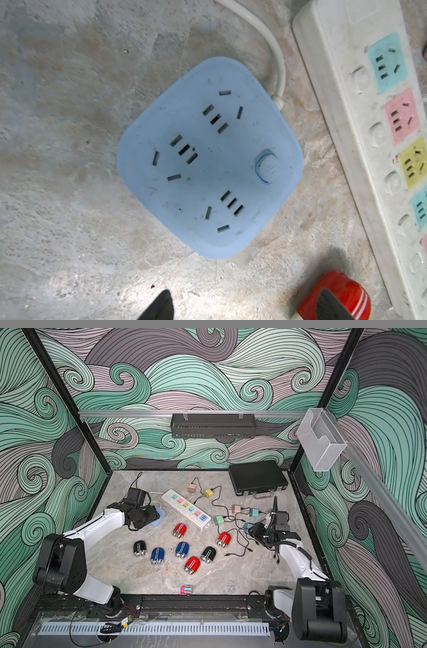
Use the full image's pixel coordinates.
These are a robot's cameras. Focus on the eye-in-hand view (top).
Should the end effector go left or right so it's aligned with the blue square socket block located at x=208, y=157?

Left.

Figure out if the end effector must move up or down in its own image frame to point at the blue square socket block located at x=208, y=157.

Up.

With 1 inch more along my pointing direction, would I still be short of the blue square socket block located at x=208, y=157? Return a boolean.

True

